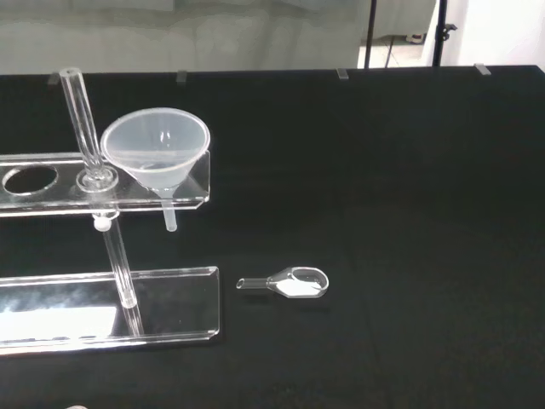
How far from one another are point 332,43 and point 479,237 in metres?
0.831

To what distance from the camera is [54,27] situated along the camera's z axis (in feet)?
4.104

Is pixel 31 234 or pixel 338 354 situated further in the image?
pixel 31 234

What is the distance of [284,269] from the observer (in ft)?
2.062

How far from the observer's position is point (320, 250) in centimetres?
65.3

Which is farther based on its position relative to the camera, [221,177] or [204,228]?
[221,177]

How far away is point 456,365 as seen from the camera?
538mm

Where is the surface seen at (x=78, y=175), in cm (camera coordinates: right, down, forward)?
(-17.5, -2.6, 46.6)

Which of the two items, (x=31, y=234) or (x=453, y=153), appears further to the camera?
(x=453, y=153)

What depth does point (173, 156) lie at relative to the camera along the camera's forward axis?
465mm

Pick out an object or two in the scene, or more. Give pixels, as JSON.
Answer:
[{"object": "small clear scoop", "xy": [289, 282]}]

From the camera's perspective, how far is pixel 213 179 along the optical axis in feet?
2.478

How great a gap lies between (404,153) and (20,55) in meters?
0.990

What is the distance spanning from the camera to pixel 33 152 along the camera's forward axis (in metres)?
0.792

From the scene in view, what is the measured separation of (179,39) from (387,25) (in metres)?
1.442

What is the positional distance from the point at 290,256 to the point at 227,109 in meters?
0.358

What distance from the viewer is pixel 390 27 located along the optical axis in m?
2.455

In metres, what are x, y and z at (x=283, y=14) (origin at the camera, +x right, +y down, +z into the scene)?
(0.020, -0.473, 1.292)
